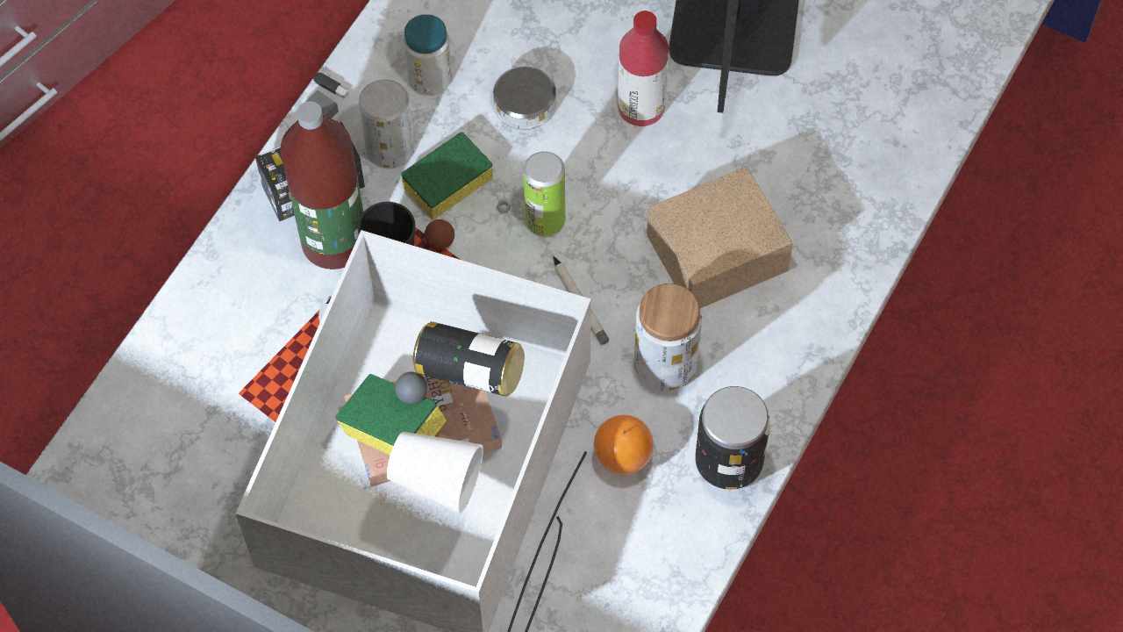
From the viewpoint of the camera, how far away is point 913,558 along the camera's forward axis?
341.7 cm

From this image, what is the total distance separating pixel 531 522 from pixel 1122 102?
1541 millimetres

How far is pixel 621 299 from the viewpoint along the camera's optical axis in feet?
9.611

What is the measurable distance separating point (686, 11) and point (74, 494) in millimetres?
1064

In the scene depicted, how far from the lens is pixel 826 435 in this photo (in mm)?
3513

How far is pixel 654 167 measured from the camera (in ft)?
9.918

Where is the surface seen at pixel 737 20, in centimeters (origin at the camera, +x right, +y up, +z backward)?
(24.4, 41.0, -312.1)

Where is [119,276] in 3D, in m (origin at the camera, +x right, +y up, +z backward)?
(-0.718, 0.063, -3.655)

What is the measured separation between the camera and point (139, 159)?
375.9 cm

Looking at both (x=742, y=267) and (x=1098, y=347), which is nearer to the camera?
(x=742, y=267)

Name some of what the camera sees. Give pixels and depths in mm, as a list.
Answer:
- plug (331, 84): 3075 mm
- sponge (386, 415): 2752 mm

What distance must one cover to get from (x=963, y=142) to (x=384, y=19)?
816 mm

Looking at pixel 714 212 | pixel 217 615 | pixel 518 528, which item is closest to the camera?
pixel 217 615

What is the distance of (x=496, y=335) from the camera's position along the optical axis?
2.902 m

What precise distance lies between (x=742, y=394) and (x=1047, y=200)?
1185 mm

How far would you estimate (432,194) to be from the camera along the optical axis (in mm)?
2964

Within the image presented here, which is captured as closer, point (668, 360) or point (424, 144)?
point (668, 360)

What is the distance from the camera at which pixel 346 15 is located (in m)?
3.892
